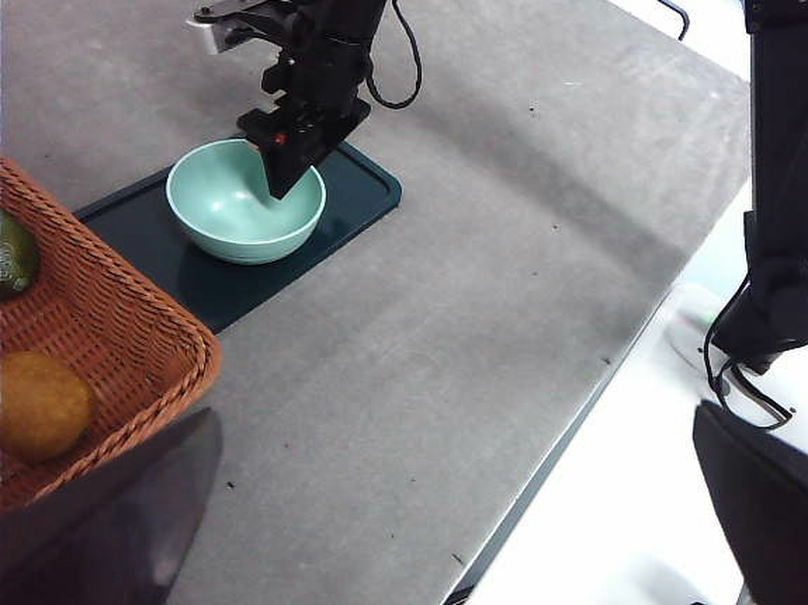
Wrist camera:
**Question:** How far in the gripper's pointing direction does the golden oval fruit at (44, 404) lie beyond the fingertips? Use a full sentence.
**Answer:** The forward distance from the fingertips along the gripper's axis to the golden oval fruit at (44, 404) is 8.7 inches.

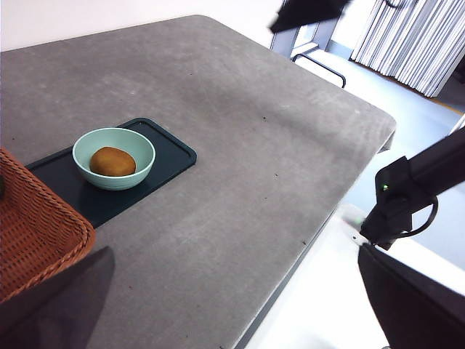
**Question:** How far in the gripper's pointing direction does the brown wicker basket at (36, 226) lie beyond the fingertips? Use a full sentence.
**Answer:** The forward distance from the fingertips along the gripper's axis to the brown wicker basket is 11.2 inches.

